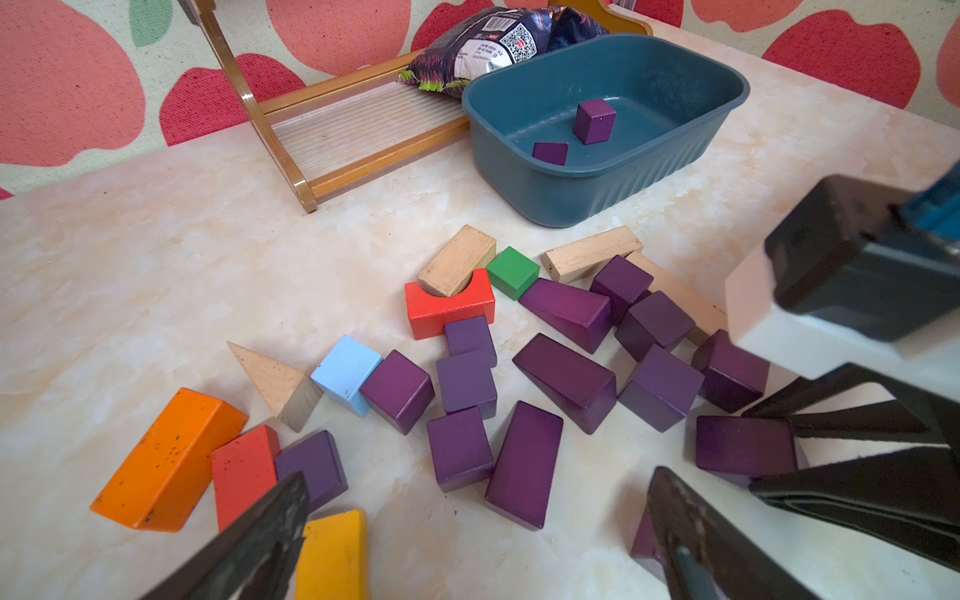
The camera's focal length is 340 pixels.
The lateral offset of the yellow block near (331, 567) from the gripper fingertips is 6.5cm left.
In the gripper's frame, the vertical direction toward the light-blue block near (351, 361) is down.
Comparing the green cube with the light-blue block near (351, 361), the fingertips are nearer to the light-blue block.
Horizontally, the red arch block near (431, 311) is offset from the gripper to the left.
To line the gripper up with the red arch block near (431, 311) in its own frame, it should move 2.7cm left and 2.0cm down.
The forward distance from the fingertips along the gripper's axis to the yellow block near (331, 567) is 2.2cm.
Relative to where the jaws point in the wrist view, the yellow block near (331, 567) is 8.6cm down.
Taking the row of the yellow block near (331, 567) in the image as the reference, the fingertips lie above it.
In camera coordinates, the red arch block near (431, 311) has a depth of 21.8cm.
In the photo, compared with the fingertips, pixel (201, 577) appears lower.
